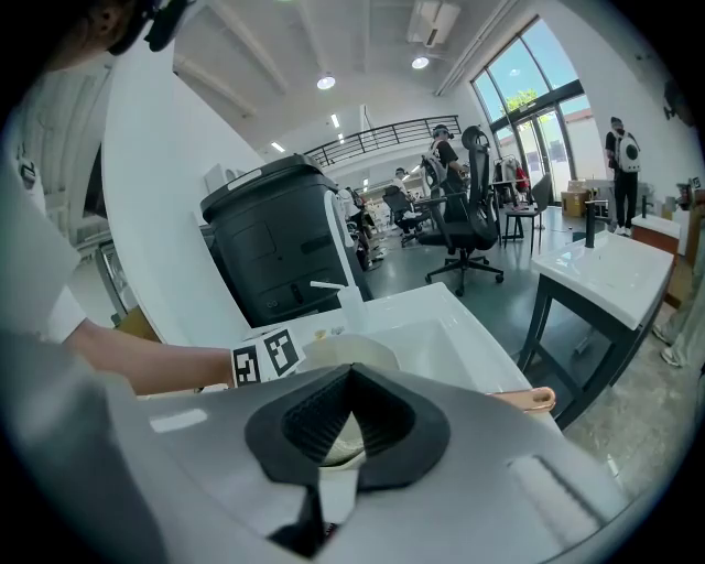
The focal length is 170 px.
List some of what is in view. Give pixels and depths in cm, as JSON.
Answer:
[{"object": "pan", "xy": [349, 355], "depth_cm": 40.0}, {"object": "black bin", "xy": [275, 253], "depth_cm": 57.2}]

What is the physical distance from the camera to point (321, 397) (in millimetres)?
68

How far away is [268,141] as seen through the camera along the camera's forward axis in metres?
3.924

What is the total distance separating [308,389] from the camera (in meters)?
0.068

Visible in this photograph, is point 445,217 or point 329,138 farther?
point 329,138

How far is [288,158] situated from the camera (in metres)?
0.441

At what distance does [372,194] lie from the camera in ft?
15.973

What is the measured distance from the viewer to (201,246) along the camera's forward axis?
0.453 m

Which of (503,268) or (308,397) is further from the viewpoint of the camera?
(503,268)

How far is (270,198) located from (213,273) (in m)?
0.335

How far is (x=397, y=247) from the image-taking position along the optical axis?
2921 millimetres

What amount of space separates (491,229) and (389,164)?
4.943 meters

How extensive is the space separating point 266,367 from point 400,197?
3.170m

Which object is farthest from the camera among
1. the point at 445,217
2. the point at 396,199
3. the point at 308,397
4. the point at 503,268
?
the point at 396,199

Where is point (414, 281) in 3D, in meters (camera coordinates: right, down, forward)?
(0.627, -0.017, 1.616)

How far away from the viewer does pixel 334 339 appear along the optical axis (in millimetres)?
420

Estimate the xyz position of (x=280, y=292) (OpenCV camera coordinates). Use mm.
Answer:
(-280, 36, 613)
